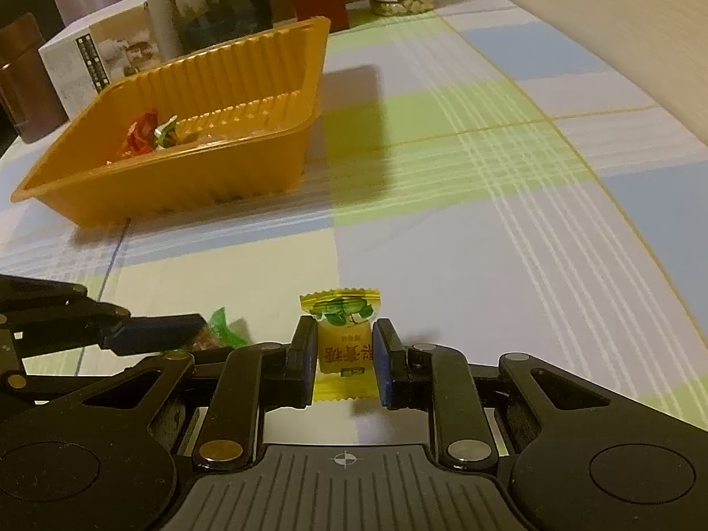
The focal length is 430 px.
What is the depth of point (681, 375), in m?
0.141
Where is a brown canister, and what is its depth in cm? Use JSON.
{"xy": [20, 77], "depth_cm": 47.8}
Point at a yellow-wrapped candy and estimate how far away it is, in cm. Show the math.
Location: (344, 342)
Edges: (339, 289), (346, 400)
Apparent span = √((346 − 339)² + (400 − 289)²) = 111 px
Actual span ≈ 3.9 cm
Distance = focal length × actual span / apparent span = 430 × 3.9 / 111 = 15.1 cm
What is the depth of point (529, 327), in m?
0.184
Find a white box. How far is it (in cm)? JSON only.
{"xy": [114, 56], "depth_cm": 48.0}
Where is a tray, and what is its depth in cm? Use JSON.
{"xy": [244, 174], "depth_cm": 27.8}
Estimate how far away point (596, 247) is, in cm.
20.7
